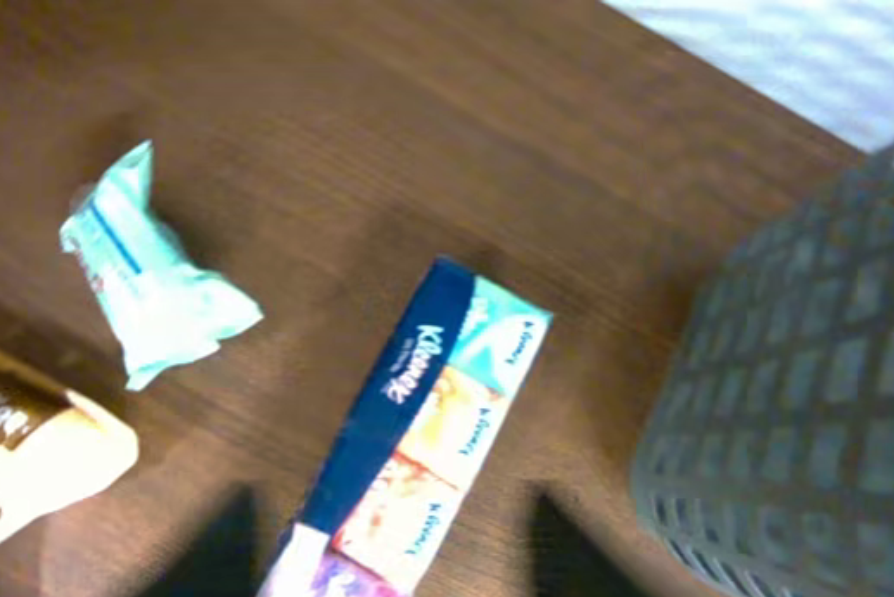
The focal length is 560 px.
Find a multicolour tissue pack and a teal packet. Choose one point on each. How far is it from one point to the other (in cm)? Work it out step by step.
Multicolour tissue pack: pixel (412, 443), depth ≈ 28.5 cm
Teal packet: pixel (175, 308), depth ≈ 28.6 cm
Offset in the image plane ≈ 13.9 cm
Depth offset = 28.6 − 28.5 = 0.1 cm
Total distance = √(offset in the image plane² + depth offset²) = √(13.9² + 0.1²) = 13.9 cm
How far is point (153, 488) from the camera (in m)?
0.310
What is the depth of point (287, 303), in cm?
34.6
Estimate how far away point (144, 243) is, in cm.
28.8
